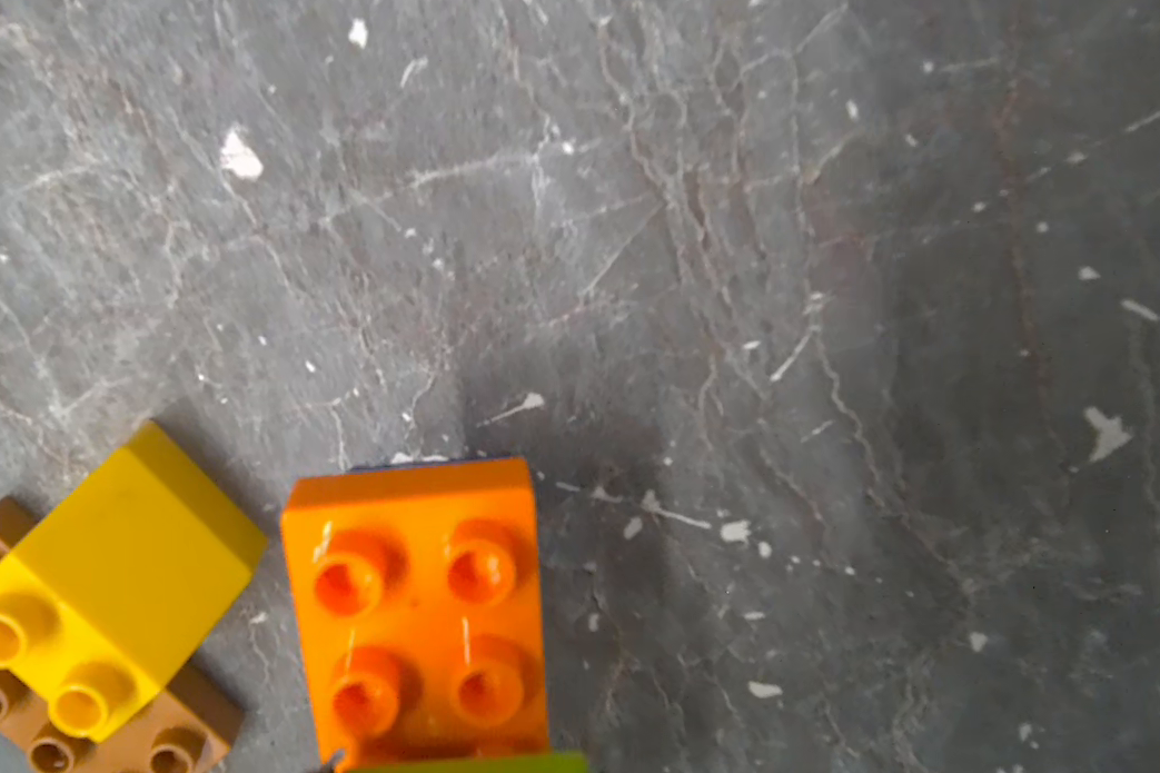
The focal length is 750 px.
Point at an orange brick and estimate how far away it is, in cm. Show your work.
Position in the image: (410, 551)
Edges: (299, 626), (539, 604)
Apparent size = sqrt((539 - 299)^2 + (626 - 604)^2) = 241 px
Physical size ≈ 3.0 cm
Distance = focal length * physical size / apparent size = 750 * 3.0 / 241 = 9.3 cm
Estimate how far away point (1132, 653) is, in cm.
15.5
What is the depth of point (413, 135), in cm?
12.3
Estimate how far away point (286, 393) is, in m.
0.136
